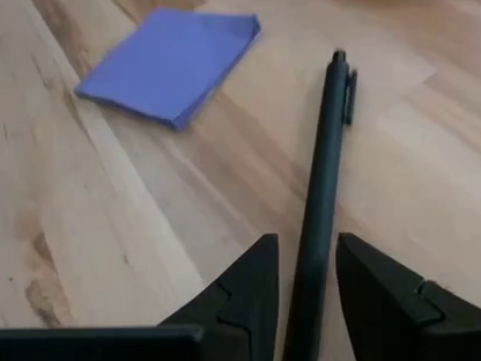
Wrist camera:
The straight-line distance between the gripper tips and the thin black pen is 0.02 m.
